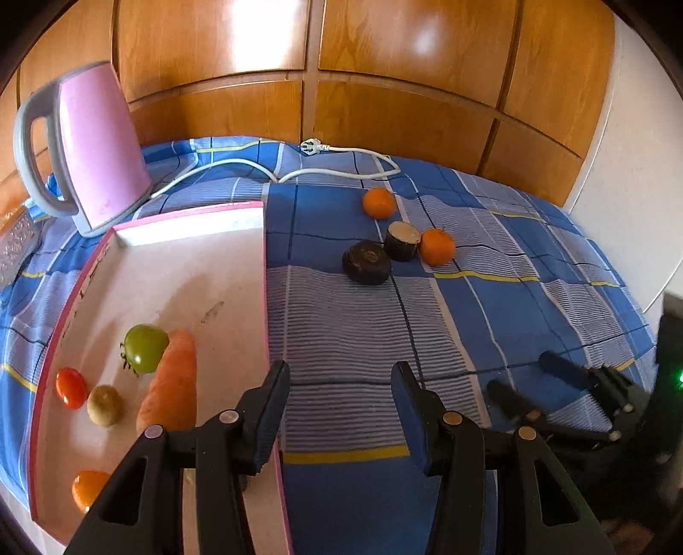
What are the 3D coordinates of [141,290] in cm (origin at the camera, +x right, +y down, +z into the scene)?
(-17.4, -0.7, 18.4)

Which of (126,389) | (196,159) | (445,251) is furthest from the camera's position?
(196,159)

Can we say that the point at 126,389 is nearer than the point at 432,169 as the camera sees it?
Yes

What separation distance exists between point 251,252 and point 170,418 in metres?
0.163

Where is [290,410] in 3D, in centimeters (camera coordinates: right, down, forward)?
(-2.9, 6.7, 14.2)

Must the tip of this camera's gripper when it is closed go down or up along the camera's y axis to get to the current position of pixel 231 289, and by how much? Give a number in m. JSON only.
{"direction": "up", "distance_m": 0.041}

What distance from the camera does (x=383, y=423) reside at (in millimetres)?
143

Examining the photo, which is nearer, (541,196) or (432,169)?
(432,169)

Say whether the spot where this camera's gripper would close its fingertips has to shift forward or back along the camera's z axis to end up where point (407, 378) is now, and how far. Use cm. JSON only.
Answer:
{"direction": "back", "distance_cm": 3.2}

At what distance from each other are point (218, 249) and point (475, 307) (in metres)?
0.243

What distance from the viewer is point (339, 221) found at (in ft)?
0.910

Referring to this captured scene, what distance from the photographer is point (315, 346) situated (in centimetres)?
17.5

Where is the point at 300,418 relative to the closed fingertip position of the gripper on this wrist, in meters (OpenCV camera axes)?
(-0.022, 0.035, 0.009)

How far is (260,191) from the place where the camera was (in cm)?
28.0

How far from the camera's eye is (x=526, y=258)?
0.285 meters

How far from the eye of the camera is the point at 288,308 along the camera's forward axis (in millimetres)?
194

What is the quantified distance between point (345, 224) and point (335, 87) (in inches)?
11.26

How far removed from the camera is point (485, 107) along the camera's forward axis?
36.0 centimetres

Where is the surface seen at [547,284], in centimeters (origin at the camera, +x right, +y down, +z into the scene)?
(26.5, -1.6, 25.5)

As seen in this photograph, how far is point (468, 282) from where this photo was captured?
0.783 feet

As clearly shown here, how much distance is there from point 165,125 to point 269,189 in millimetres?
311

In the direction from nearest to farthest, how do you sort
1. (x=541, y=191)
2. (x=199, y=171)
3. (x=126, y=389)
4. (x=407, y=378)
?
1. (x=407, y=378)
2. (x=126, y=389)
3. (x=199, y=171)
4. (x=541, y=191)

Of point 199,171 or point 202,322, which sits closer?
point 202,322

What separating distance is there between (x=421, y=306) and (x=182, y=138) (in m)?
0.493

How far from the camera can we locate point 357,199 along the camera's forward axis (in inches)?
12.10

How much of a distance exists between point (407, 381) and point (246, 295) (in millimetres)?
141

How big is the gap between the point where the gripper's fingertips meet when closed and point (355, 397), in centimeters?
3.6
